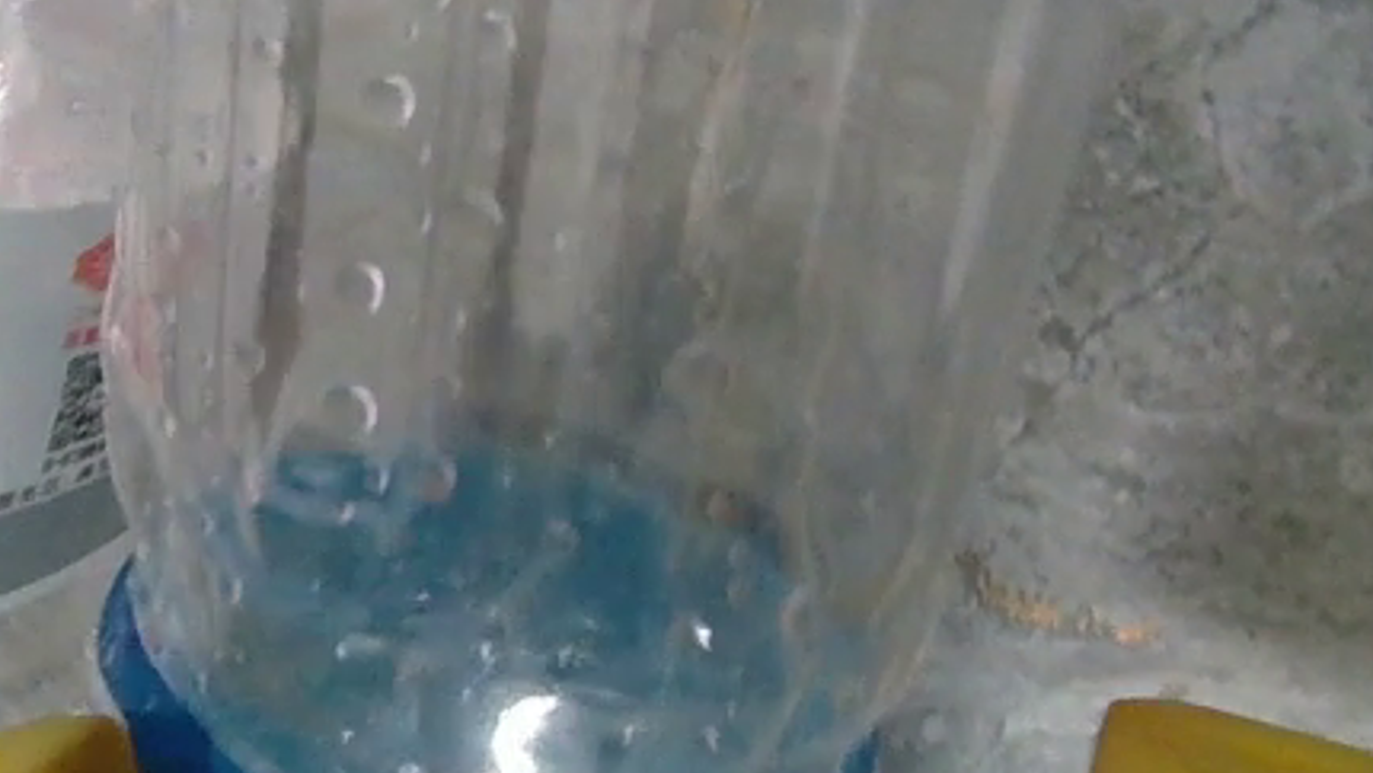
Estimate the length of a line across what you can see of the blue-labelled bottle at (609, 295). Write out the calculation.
Physical size: about 8.0 cm
Opposite edges: (121, 277), (1017, 311)
Size in pixels = sqrt((1017 - 121)^2 + (311 - 277)^2) = 897 px
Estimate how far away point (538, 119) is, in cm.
11.5
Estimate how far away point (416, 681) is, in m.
0.079
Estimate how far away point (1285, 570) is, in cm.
10.1
